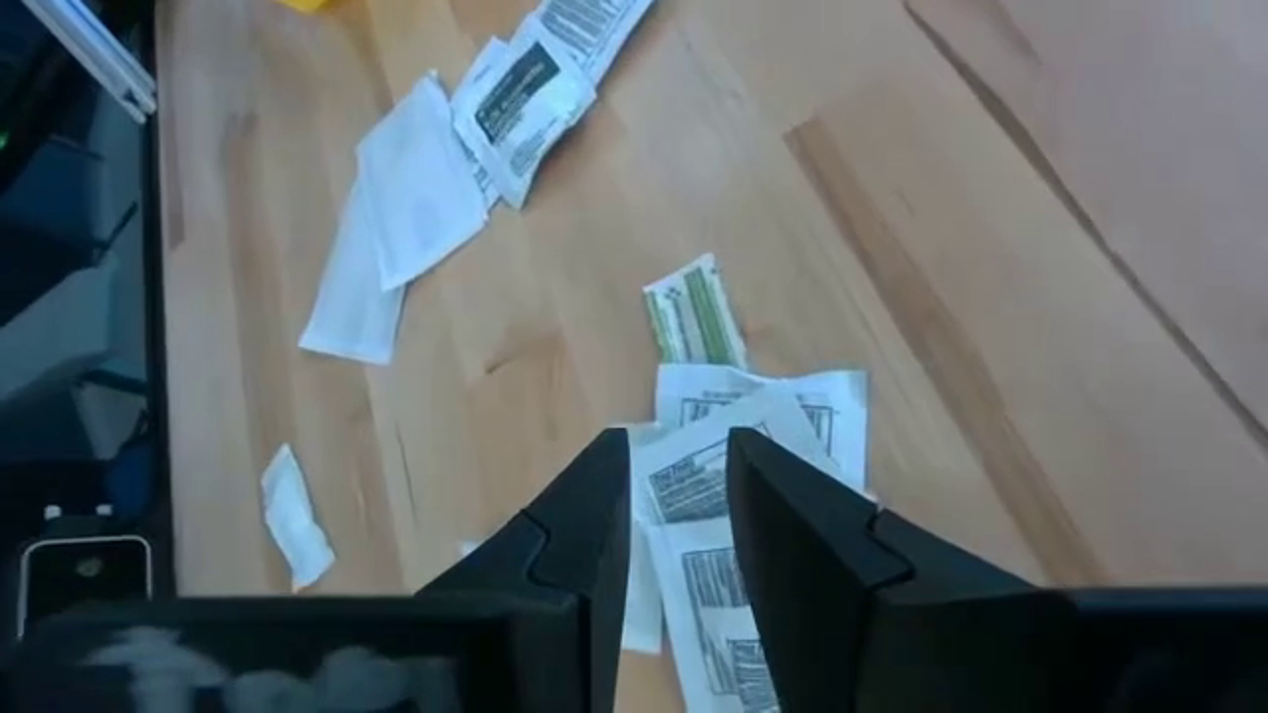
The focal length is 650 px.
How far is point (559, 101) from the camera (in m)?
0.221
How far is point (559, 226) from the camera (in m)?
0.217
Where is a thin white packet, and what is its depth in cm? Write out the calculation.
Position in the image: (529, 98)
Endpoints: (480, 164), (570, 58)
Size in pixels = sqrt((570 - 480)^2 + (164 - 58)^2) = 139 px
True size: about 5.0 cm
Distance from the camera = focal length * true size / size in pixels = 650 * 5.0 / 139 = 23.4 cm
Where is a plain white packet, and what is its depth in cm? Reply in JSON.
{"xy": [428, 208], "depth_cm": 25.2}
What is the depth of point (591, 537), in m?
0.069
